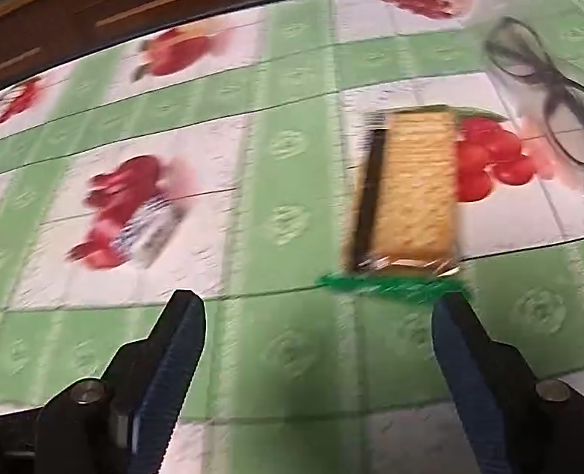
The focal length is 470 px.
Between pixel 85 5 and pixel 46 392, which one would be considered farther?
pixel 85 5

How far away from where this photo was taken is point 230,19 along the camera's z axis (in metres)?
0.39

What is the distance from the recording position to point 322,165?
24.6 centimetres

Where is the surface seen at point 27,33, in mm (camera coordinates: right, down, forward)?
(-720, -517, 1022)

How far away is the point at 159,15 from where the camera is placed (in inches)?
40.15

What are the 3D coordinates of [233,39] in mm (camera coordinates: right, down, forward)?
(-50, -163, 362)

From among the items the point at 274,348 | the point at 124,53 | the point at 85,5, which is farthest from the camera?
the point at 85,5

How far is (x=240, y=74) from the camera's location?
0.33m

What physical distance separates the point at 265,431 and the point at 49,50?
124.6 centimetres

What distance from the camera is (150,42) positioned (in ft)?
1.31

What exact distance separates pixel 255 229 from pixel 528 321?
134 millimetres

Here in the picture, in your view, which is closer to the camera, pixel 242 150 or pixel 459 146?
pixel 459 146

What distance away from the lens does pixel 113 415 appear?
74mm

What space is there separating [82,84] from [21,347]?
273 mm

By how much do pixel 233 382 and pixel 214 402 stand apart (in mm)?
11

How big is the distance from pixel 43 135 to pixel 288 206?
256 mm

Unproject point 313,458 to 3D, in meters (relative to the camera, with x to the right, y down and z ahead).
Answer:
(0.007, 0.080, 0.156)

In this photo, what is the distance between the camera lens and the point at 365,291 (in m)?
0.19

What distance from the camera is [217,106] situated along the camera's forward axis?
307 mm

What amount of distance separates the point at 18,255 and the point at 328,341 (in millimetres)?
209

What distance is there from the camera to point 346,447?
0.15 meters

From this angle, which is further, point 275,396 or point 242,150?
point 242,150

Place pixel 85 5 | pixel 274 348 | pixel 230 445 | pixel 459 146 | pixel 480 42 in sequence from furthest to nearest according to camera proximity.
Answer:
1. pixel 85 5
2. pixel 480 42
3. pixel 459 146
4. pixel 274 348
5. pixel 230 445
